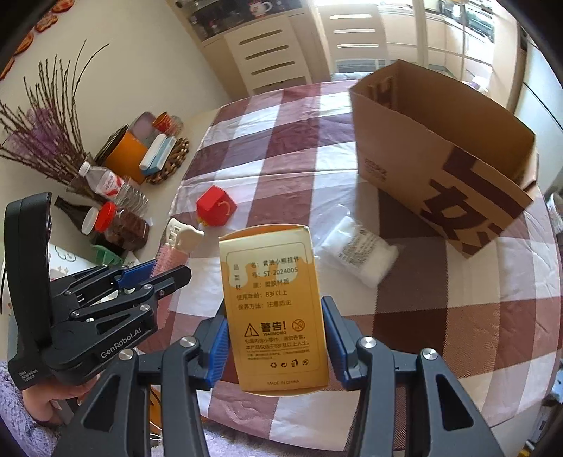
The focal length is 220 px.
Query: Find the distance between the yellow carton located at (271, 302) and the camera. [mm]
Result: 95 millimeters
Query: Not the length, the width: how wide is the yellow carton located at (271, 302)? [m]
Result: 0.045 meters
